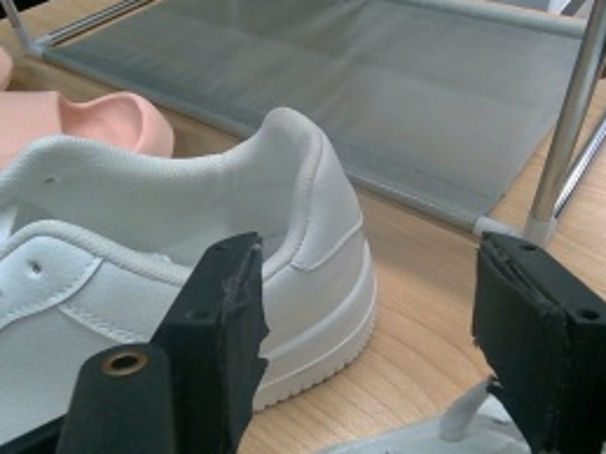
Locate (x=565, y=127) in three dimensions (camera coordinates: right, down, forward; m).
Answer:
(0.106, -0.040, 0.201)

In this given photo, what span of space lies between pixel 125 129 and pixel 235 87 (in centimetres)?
10.9

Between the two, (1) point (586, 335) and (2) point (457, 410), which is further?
(2) point (457, 410)

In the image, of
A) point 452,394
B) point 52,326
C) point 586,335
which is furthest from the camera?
point 452,394

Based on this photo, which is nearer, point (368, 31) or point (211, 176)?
point (211, 176)

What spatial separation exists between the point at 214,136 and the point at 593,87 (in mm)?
245

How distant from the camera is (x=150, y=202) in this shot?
0.21 meters

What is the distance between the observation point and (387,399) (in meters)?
0.21

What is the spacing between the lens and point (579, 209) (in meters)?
0.28

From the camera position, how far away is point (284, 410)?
0.689 feet

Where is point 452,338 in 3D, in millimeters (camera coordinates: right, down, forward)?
(68, 50, 226)

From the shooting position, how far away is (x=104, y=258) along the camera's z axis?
153 mm

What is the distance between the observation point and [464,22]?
0.45 metres

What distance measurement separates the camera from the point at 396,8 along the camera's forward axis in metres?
0.48

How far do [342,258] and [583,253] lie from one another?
145 mm

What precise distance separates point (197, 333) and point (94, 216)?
15.0cm

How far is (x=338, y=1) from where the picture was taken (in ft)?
1.65

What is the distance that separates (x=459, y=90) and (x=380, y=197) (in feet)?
0.42

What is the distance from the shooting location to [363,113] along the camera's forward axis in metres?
0.36

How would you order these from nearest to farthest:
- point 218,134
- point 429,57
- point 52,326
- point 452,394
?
point 52,326, point 452,394, point 218,134, point 429,57

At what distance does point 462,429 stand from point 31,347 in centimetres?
12.8

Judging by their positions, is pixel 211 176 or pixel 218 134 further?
pixel 218 134

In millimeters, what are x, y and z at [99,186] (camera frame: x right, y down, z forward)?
(-77, -15, 197)
